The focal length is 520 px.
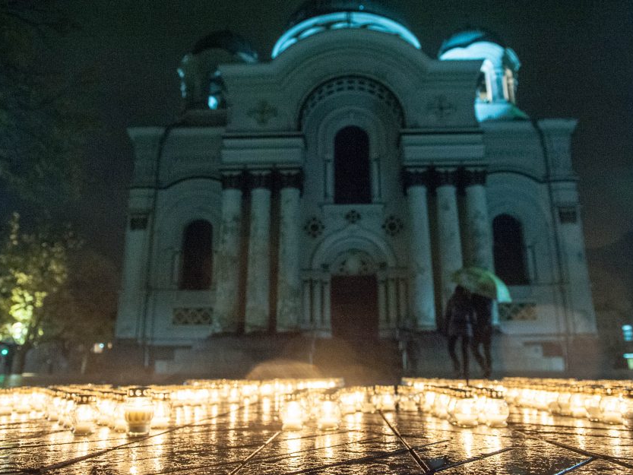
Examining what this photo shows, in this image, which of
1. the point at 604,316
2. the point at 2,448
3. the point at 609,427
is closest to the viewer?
the point at 2,448

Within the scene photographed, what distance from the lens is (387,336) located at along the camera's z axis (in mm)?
15710

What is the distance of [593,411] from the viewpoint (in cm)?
319

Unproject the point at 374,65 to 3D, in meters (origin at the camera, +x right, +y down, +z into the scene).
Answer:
(1.90, -5.63, 16.93)

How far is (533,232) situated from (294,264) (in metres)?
8.34

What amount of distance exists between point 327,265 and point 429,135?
5.14 meters

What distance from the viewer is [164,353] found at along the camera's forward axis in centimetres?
1695

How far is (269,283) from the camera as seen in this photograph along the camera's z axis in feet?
49.7

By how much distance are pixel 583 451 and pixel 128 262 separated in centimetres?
1707

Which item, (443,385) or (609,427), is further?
(443,385)

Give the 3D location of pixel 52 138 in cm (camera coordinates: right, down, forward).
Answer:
(-504, -189, 1003)

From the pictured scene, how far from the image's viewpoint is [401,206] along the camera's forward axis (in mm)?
16641

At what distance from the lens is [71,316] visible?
2316 centimetres

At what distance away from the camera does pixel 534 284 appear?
55.2ft

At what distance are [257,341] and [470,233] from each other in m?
6.92

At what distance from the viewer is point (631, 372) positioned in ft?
40.3

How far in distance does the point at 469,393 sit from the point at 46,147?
9603mm

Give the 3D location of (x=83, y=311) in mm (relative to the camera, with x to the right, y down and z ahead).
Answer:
(-10624, 3392, 23860)

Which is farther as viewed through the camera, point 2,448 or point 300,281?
point 300,281

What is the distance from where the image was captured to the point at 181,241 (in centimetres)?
1795

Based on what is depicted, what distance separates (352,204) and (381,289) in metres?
2.90

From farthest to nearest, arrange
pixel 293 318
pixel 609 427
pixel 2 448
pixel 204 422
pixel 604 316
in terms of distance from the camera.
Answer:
pixel 604 316
pixel 293 318
pixel 204 422
pixel 609 427
pixel 2 448
